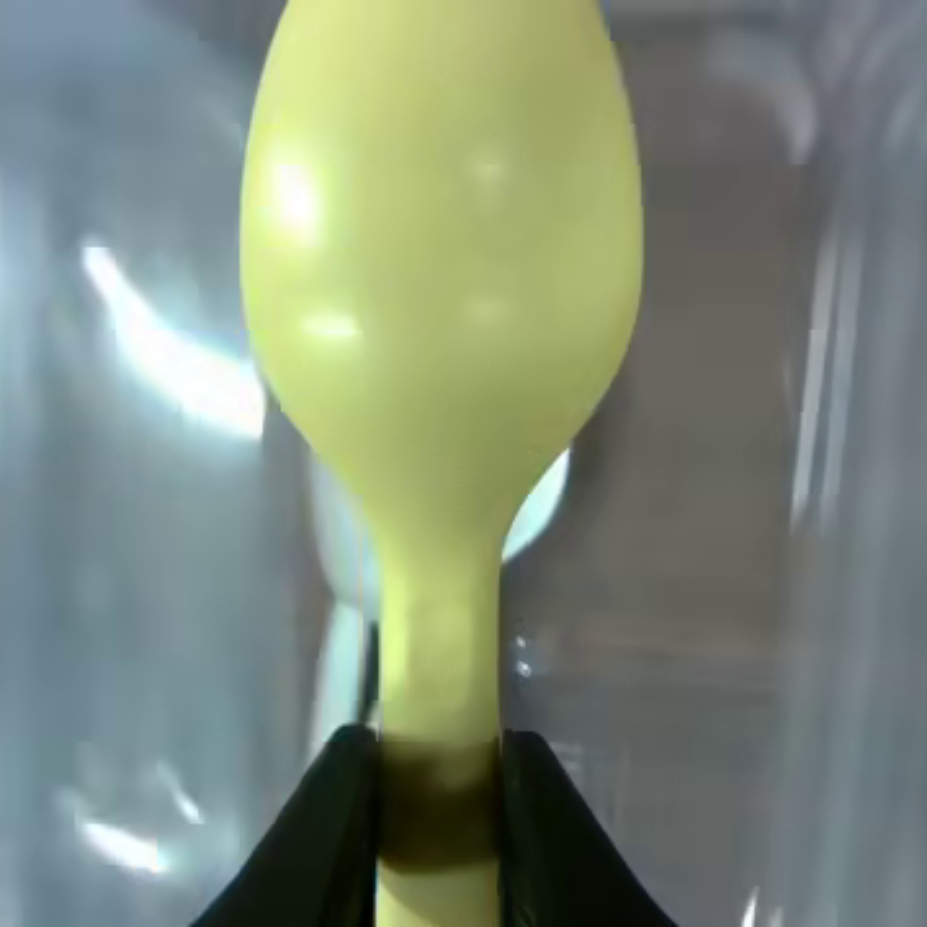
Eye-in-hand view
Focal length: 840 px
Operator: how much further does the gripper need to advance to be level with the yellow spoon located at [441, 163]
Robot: That'd be 8 millimetres.
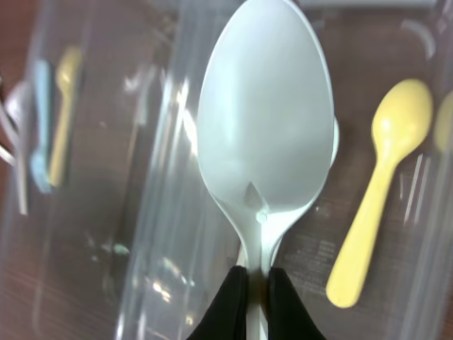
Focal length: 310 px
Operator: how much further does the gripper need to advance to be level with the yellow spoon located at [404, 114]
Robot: That'd be 122 millimetres.
